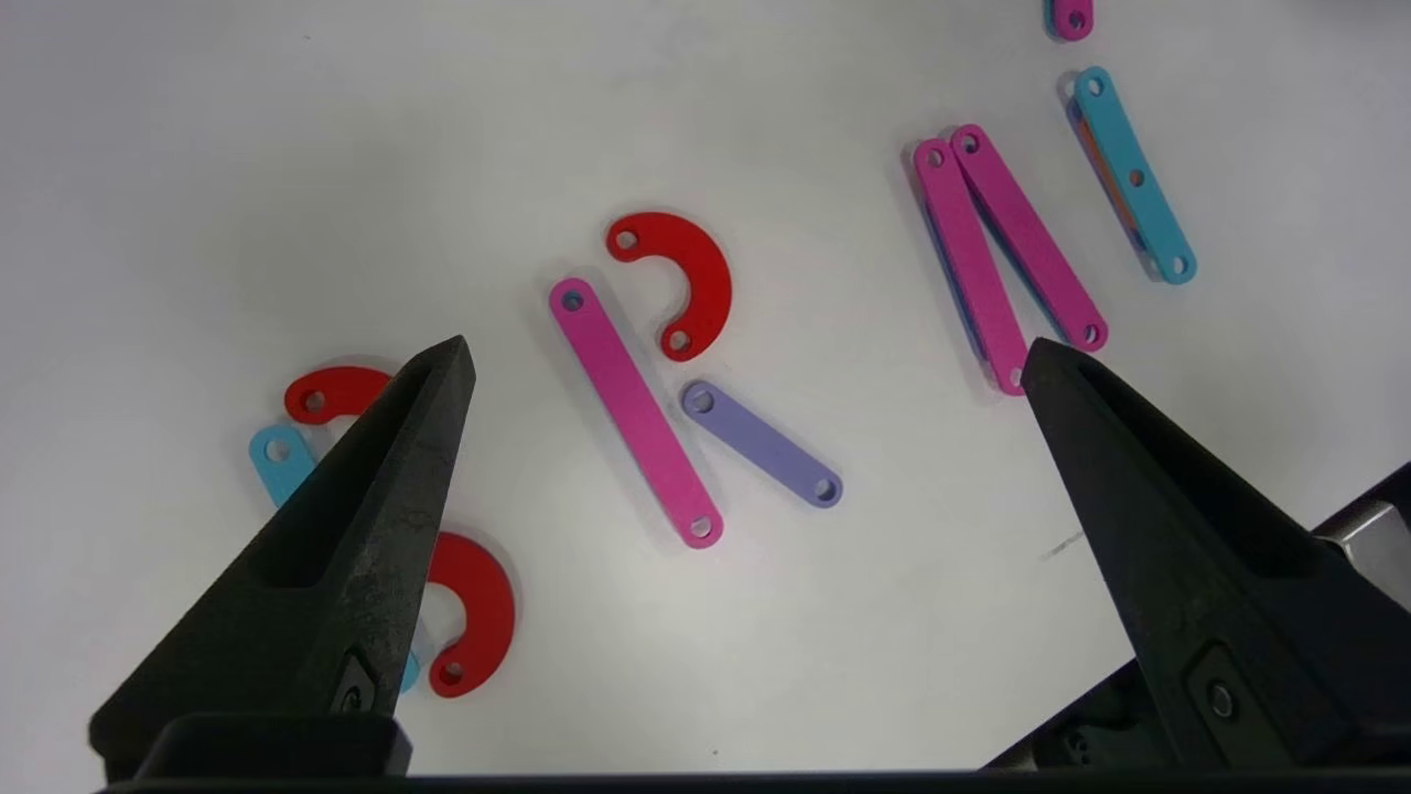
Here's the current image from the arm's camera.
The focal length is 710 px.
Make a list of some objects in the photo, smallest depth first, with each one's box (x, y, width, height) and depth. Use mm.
1. red curved piece: [284, 366, 106, 59], 294 mm
2. red curved piece: [428, 533, 87, 165], 301 mm
3. purple flat bar: [550, 278, 173, 271], 304 mm
4. red curved piece: [606, 212, 126, 150], 321 mm
5. purple flat bar: [681, 380, 161, 128], 326 mm
6. purple flat bar: [951, 125, 157, 227], 340 mm

